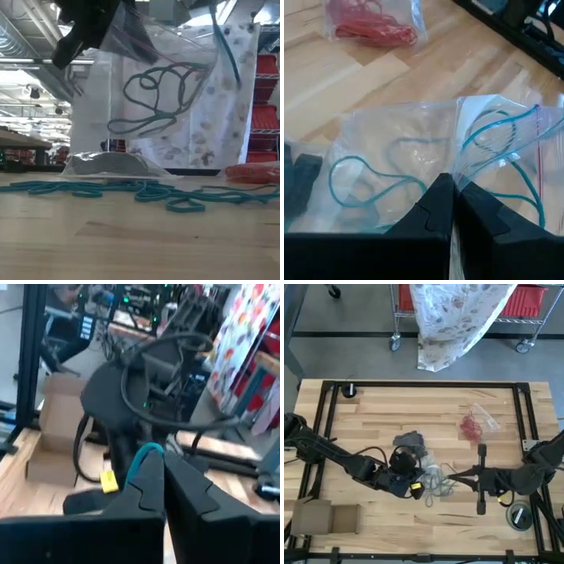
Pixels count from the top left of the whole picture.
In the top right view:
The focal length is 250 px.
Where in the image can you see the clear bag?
[404,156]

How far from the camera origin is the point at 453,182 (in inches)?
3.69

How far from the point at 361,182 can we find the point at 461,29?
0.34 metres

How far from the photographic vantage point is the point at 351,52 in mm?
341

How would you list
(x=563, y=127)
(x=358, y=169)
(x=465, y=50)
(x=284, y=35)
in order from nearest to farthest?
(x=358, y=169)
(x=284, y=35)
(x=563, y=127)
(x=465, y=50)

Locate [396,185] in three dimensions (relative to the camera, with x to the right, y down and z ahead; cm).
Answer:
(-2.8, 4.5, 24.9)

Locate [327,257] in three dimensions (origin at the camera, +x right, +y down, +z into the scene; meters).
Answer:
(-0.013, 0.016, 0.034)

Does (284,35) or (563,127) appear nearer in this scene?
(284,35)

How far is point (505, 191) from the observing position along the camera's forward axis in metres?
0.29

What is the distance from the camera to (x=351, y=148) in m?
0.26

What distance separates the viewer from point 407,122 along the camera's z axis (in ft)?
0.96

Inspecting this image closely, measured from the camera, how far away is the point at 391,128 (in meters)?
0.28

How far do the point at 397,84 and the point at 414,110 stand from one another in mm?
53

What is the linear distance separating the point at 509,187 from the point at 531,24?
1.121ft

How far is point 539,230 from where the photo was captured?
0.196 ft

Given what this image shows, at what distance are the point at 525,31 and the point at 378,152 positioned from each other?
38.7cm

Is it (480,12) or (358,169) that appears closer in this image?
(358,169)

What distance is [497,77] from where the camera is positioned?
41.0 centimetres
